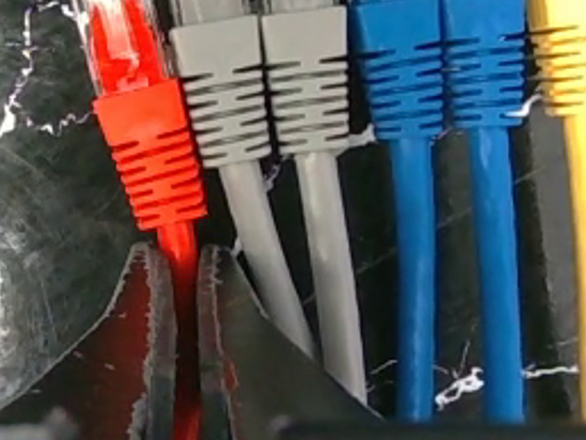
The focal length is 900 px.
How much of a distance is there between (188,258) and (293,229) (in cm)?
2.5

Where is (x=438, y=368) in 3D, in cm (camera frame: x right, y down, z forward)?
(2.6, 2.6, 16.6)

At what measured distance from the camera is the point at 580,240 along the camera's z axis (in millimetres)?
153

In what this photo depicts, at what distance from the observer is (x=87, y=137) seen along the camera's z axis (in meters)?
0.148

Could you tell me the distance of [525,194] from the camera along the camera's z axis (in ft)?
0.540

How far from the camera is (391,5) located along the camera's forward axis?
0.449 ft

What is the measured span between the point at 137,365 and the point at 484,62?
0.249 feet

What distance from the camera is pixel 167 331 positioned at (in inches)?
4.56

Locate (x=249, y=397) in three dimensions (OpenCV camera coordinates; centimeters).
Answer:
(-0.4, 1.7, 8.7)

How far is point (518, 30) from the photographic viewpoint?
0.143m

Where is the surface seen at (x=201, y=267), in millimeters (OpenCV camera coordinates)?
(-14, 7, 133)

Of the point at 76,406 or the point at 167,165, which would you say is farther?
the point at 167,165

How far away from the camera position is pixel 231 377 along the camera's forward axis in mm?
91

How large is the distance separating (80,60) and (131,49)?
0.021 meters

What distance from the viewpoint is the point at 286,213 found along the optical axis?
15.6 cm

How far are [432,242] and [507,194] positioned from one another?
14mm

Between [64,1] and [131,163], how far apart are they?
3.3 cm

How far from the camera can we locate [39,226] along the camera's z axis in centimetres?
14.8

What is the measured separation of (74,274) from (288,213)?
38 mm

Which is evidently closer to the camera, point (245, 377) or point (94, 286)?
point (245, 377)

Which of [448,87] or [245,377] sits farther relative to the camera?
[448,87]
